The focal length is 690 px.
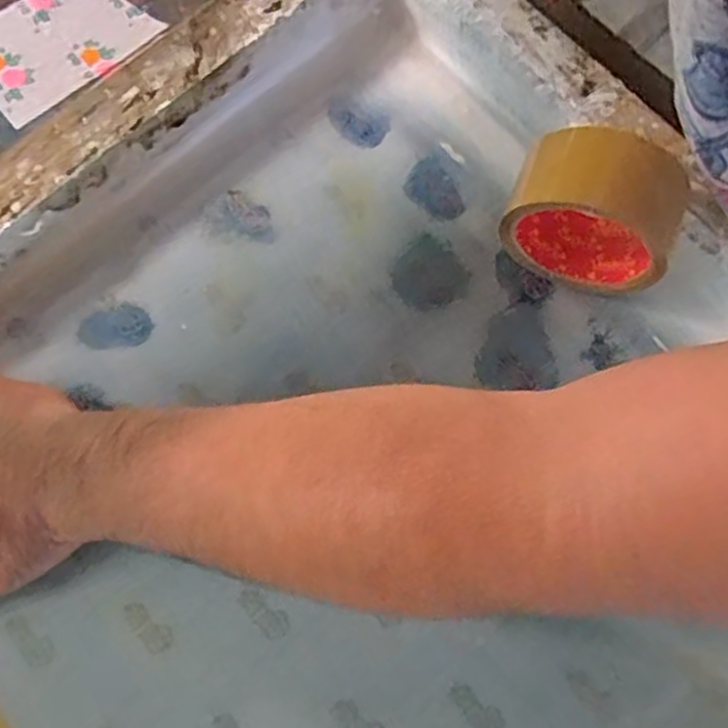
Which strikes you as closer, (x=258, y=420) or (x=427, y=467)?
(x=427, y=467)

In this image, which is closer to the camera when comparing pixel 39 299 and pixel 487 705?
pixel 487 705

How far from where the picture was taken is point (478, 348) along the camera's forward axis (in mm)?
425

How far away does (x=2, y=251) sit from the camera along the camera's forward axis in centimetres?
39.4

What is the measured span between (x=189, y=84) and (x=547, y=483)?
32.6cm

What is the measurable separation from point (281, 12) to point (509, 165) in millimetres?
174

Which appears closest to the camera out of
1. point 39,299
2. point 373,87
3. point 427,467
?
point 427,467

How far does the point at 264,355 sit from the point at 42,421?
0.421 ft

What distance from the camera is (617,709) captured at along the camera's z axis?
373 millimetres

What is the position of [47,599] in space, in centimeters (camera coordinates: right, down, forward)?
(-17.2, 12.8, 37.4)

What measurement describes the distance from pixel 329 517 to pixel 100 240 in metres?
0.268

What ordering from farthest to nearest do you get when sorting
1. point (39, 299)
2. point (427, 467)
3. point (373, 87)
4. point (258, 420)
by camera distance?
point (373, 87) → point (39, 299) → point (258, 420) → point (427, 467)

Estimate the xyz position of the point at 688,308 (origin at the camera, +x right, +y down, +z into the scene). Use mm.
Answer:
(204, -35, 431)

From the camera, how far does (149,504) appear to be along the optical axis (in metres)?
0.302

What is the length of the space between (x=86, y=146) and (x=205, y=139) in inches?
3.16

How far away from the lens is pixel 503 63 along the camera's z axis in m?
0.428

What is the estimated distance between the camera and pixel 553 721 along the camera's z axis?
0.369 meters

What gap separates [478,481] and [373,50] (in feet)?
1.177

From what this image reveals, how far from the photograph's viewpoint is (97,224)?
1.412 ft

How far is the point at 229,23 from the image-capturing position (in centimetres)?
42.9

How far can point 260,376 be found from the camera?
0.414m

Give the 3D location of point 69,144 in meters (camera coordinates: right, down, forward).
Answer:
(-0.172, -0.128, 0.400)

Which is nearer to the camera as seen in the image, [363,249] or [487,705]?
[487,705]
